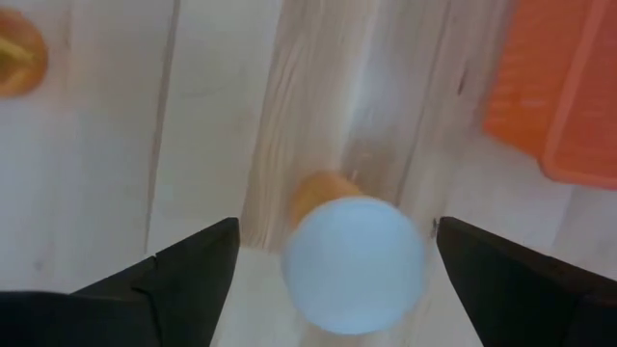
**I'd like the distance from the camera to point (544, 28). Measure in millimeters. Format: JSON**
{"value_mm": 116}

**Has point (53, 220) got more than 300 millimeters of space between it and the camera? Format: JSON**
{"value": false}

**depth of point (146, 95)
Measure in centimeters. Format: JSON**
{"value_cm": 14.2}

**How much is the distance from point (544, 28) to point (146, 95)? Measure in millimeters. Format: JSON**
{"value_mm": 166}

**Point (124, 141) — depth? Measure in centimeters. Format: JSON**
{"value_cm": 14.5}

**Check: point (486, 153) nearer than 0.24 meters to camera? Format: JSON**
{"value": true}

